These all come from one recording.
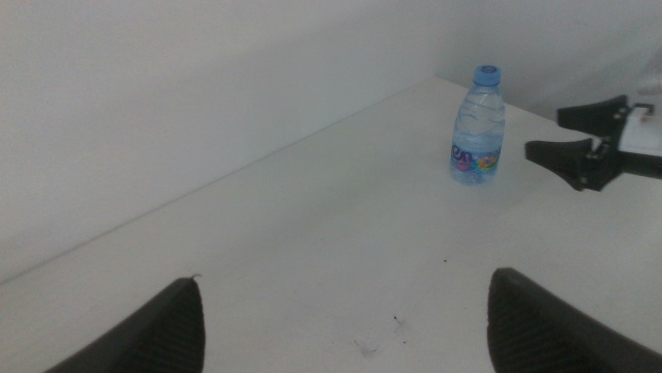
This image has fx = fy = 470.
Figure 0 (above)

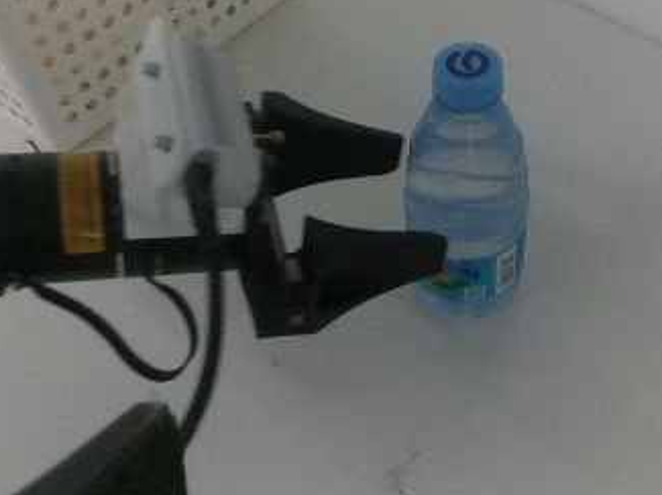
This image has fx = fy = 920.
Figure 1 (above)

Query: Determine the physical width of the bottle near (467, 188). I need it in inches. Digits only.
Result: 2.4
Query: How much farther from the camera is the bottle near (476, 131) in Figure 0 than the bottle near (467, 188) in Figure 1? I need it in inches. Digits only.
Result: 6.2
